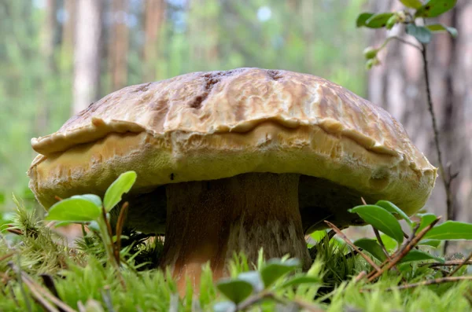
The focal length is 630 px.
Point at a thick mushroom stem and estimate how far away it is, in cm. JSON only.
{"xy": [231, 223], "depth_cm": 29.1}
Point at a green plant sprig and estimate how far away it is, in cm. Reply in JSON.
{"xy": [97, 213], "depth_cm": 23.1}
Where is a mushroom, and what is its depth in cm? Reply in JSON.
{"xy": [236, 163], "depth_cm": 25.3}
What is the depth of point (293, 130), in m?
0.25
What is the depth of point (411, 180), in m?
0.28
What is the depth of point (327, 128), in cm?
25.3
